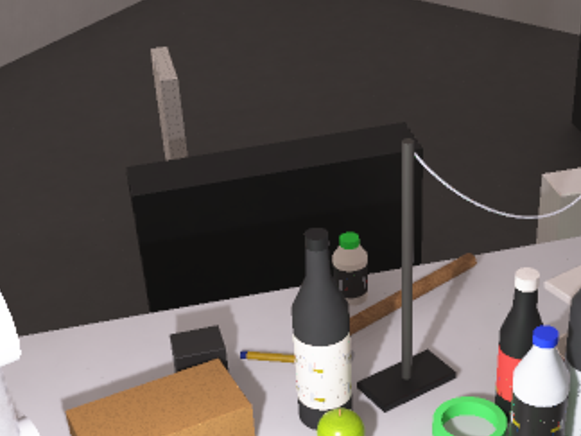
(1) I need to know which of the spot at pixel <208, 183> and the spot at pixel <486, 417> is farther from the camera.
Solution: The spot at pixel <208, 183>
(2) Check whether the distance from the camera to the spot at pixel <411, 162> exceeds 3.3 feet. Write 1 for yes and 0 for no.
Solution: 1
(3) Measure the straight-line distance from the spot at pixel <208, 183> to the spot at pixel <156, 406>.
Solution: 5.0 feet
